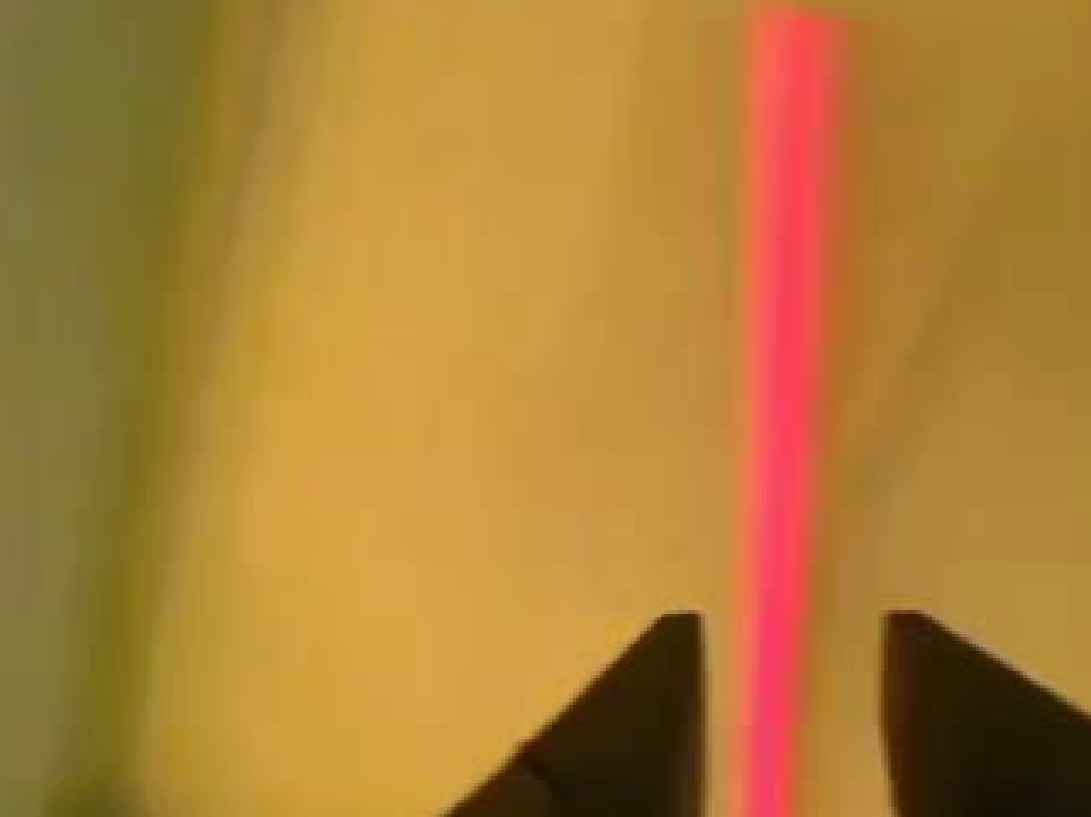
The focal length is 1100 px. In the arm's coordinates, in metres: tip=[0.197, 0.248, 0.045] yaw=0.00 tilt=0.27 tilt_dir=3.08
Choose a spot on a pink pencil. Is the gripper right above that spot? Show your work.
Pink pencil: at (777, 367)
Where the gripper would land: (870, 488)
Gap right in the image ≈ -0.014 m
Gap up in the image ≈ 0.017 m
Image right, in the arm's axes = (cos(yaw), sin(yaw)) = (cos(0.00), sin(0.00)) = (1.000, 0.000)
Image up, in the arm's axes = (-sin(yaw), cos(yaw)) = (0.000, 1.000)
Move = gap right * image right + gap up * image up = -0.014 * (1.000, 0.000) + 0.017 * (0.000, 1.000) = (-0.014, 0.017) m
Target = tip + move = (0.197, 0.248) + (-0.014, 0.017) = (0.183, 0.265) m
Distance to move = sqrt((-0.014)^2 + 0.017^2) = 0.022 m
Lined up (within 0.02 m)? 0.022 >= 0.02, so no
